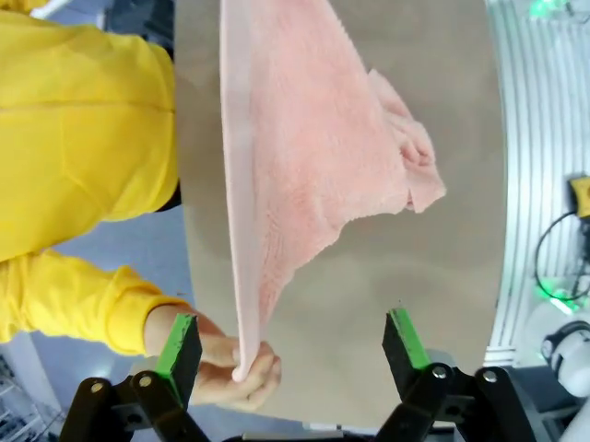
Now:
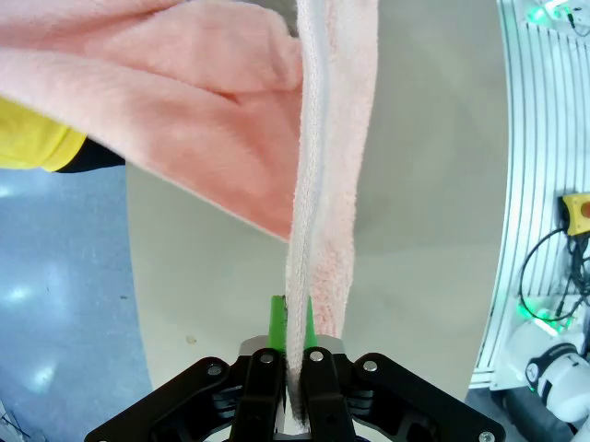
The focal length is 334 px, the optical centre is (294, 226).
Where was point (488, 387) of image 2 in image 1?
[510, 364]
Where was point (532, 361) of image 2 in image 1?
[547, 338]
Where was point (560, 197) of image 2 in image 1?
[568, 181]
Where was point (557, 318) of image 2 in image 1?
[572, 297]
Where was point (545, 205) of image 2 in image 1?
[554, 190]
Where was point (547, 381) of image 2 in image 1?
[559, 356]
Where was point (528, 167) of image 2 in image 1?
[535, 155]
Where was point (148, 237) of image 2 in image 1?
[203, 234]
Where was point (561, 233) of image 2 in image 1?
[573, 216]
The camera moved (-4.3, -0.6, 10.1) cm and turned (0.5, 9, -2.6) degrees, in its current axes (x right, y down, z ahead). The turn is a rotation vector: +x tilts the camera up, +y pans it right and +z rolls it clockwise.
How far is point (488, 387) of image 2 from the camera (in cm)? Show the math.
Match in image 1: (510, 364)
Lens distortion: too large to triangulate
Estimated depth ≈ 65.1 cm
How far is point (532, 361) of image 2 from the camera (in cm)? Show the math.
Match in image 1: (547, 338)
Lens distortion: too large to triangulate
Estimated depth ≈ 51.4 cm
